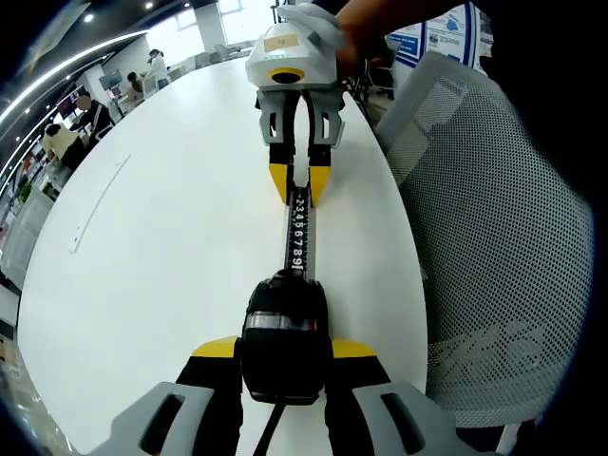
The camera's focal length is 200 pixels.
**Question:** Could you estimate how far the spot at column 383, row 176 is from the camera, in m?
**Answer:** 0.247

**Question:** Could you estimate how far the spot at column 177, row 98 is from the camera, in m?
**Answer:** 0.622

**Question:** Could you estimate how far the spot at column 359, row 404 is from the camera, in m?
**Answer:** 0.049

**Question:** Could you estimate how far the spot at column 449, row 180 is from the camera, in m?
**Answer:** 0.178

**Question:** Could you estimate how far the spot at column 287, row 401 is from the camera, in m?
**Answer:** 0.080

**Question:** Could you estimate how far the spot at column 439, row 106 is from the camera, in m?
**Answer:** 0.180

